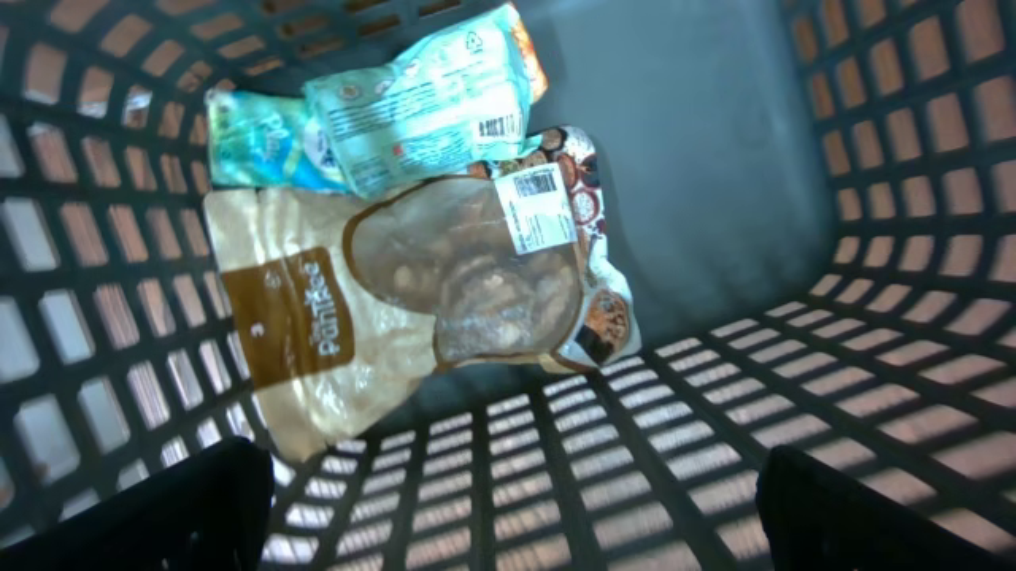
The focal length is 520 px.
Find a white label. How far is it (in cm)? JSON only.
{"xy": [531, 189], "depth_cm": 29.6}
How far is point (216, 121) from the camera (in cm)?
28.1
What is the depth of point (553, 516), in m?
0.200
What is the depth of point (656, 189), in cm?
33.1
